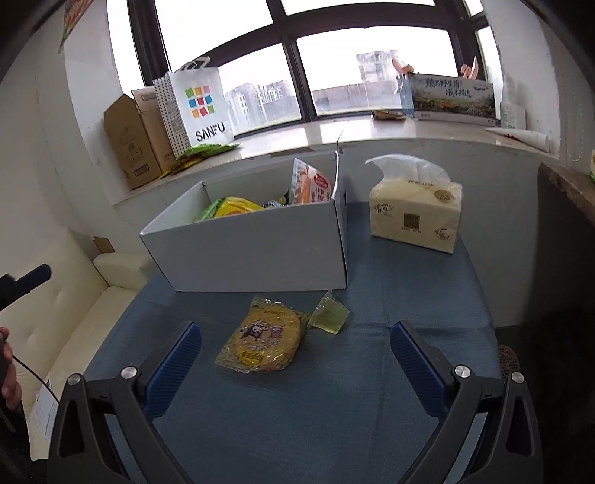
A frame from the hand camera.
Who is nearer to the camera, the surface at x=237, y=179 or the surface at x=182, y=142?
the surface at x=237, y=179

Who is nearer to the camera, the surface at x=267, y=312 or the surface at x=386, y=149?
the surface at x=267, y=312

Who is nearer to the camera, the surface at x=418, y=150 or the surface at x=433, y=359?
the surface at x=433, y=359

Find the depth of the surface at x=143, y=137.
about 63.1 centimeters

